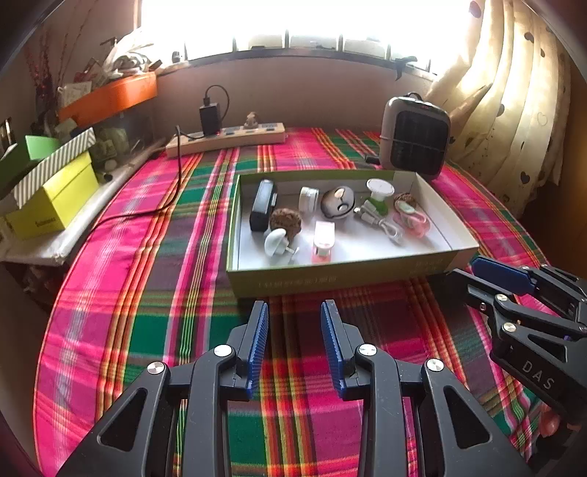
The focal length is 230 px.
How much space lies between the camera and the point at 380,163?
34.1cm

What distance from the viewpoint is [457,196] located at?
1.023 feet

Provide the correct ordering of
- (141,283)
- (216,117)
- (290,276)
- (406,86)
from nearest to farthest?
(290,276), (141,283), (216,117), (406,86)

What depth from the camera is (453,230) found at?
0.701ft

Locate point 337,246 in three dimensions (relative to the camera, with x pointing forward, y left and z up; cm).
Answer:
(21.9, -4.3, 0.2)

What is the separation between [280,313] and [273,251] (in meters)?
0.05

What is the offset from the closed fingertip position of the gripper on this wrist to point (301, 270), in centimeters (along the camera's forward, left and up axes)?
(2.7, -0.6, 2.0)

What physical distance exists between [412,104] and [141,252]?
0.41 m

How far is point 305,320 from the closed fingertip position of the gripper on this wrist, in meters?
0.04

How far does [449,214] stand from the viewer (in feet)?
0.71

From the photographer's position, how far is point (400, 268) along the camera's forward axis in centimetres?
17.4

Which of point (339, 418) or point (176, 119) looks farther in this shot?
point (176, 119)

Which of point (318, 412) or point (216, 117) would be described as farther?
point (216, 117)

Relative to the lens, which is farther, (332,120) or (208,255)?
(332,120)

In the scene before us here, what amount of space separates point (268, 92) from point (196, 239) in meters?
0.48

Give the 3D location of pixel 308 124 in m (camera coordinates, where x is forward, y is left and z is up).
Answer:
(0.553, -0.042, 0.340)

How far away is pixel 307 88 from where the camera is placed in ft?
1.59

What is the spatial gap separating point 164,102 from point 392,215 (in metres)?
0.64

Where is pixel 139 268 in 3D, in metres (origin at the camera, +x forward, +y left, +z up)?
(0.196, 0.160, -0.020)

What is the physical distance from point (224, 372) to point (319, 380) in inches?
3.48

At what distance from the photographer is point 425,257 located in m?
0.17

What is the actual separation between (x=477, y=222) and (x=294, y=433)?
0.36 metres

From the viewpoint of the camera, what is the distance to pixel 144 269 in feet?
0.64

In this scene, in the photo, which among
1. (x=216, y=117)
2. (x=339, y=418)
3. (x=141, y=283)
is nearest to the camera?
(x=339, y=418)

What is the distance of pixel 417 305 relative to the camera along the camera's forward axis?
173 millimetres

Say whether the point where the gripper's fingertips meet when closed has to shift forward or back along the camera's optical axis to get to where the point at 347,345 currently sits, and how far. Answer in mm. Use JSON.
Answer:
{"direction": "back", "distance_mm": 49}

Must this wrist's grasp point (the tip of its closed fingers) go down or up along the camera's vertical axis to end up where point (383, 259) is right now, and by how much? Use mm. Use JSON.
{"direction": "up", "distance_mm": 27}
